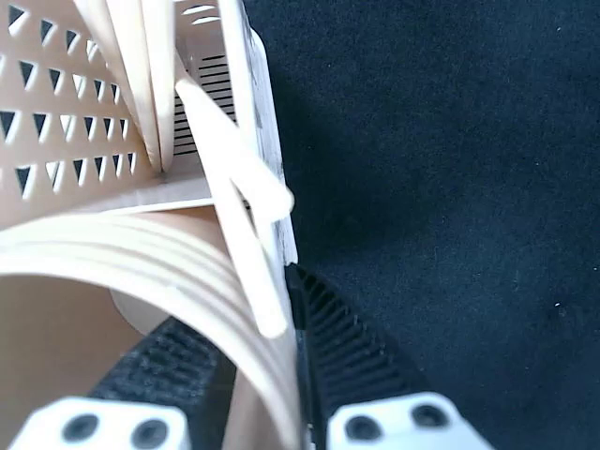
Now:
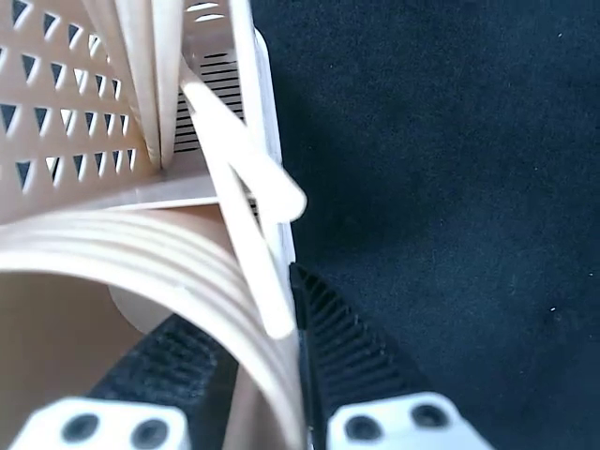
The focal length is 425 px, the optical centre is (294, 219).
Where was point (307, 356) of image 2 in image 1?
[306, 358]
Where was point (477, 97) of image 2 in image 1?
[476, 94]
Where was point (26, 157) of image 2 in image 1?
[26, 163]
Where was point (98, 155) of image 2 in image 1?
[98, 159]
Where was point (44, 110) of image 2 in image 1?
[43, 115]
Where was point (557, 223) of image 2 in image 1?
[559, 218]
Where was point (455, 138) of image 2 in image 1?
[454, 134]
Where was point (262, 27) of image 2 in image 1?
[259, 28]
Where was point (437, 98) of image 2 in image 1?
[436, 95]
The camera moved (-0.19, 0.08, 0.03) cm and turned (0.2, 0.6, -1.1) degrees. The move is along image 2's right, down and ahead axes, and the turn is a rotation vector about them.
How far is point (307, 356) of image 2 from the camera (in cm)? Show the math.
In image 1: (306, 358)
Lens distortion: small
With the camera's turn undone = (306, 358) rotated by (-0.2, -0.6, 1.1) degrees = (299, 360)
Shift in x = 299 − 307 = -8 px, too small to triangulate
Depth by eye ≈ 9.6 cm
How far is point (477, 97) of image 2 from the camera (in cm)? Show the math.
In image 1: (476, 94)
Lens distortion: small
With the camera's turn undone = (476, 94) rotated by (-0.2, -0.6, 1.1) degrees = (473, 100)
Shift in x = 473 − 477 = -4 px, too small to triangulate
Depth by eye ≈ 21.6 cm
